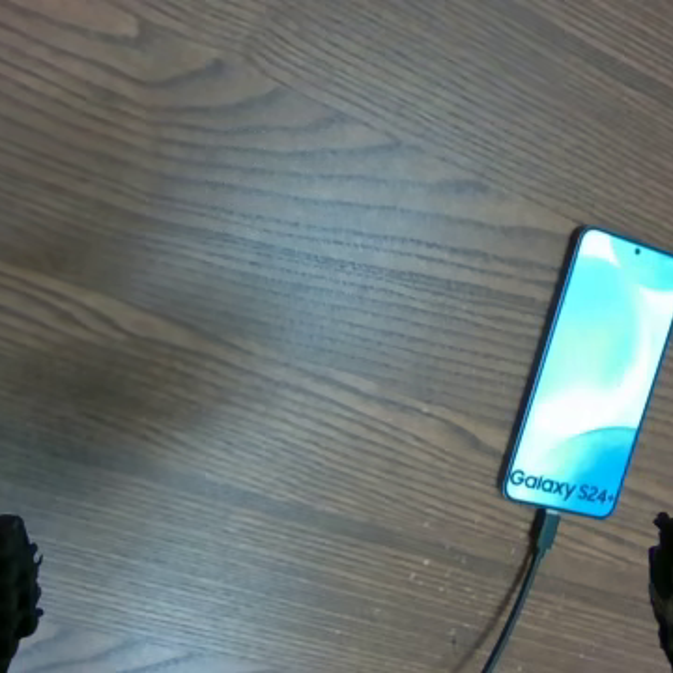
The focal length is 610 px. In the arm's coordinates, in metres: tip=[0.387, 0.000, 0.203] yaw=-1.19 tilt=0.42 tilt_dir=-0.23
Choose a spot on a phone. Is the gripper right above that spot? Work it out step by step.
Phone: at (621, 290)
Where the gripper would land: (218, 359)
Offset right in the picture ≈ 0.220 m
Offset up in the picture ≈ 0.034 m
Picture right, in the arm's axes = (cos(yaw), sin(yaw)) = (cos(-1.19), sin(-1.19)) = (0.372, -0.928)
Picture up, in the arm's axes = (-sin(yaw), cos(yaw)) = (0.928, 0.372)
Move = offset right × picture right + offset up × picture up = 0.220 × (0.372, -0.928) + 0.034 × (0.928, 0.372) = (0.113, -0.192) m
New position = tip + move = (0.387, 0.000) + (0.113, -0.192) = (0.500, -0.192) m
Length of the move = √(0.113² + (-0.192)²) = 0.223 m
Lined up (within 0.02 m)? 0.223 ≥ 0.02, so no
